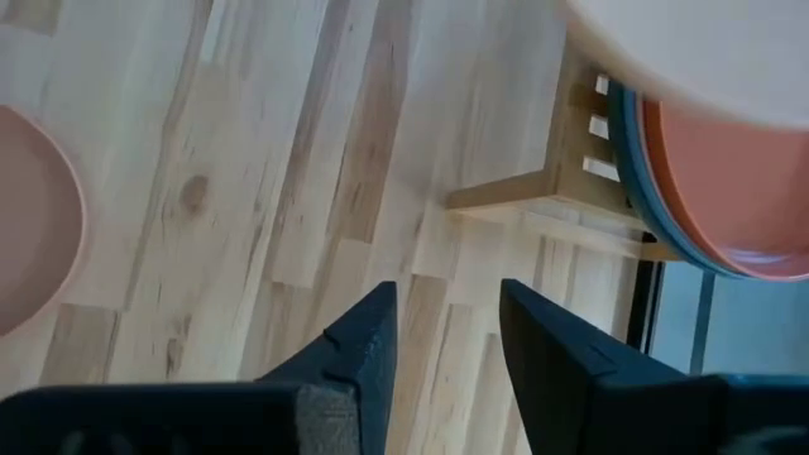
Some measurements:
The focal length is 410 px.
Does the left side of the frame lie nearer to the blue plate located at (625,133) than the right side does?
no
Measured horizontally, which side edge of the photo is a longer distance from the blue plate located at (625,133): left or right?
left
